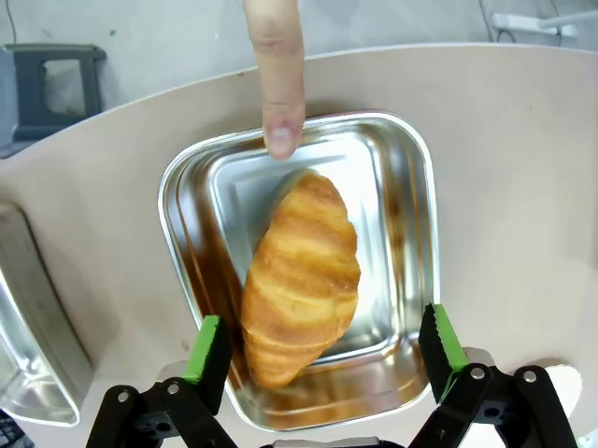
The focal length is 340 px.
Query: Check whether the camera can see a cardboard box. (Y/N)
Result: N.
Query: Can you see the container? (Y/N)
Result: Y.
Query: Work out how far point 256,131 is from the camera's viewpoint.
Result: 0.137m.
